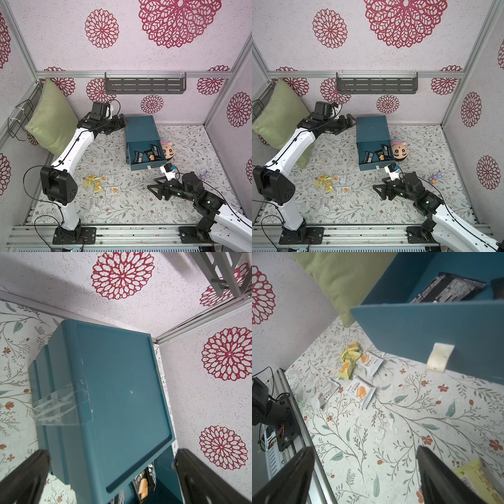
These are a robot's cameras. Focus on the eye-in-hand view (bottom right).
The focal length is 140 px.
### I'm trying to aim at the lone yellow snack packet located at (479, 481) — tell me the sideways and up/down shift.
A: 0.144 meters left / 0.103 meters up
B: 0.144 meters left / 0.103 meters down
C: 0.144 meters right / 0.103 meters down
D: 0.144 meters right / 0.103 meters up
C

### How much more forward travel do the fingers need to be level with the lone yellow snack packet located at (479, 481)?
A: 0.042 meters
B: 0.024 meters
A

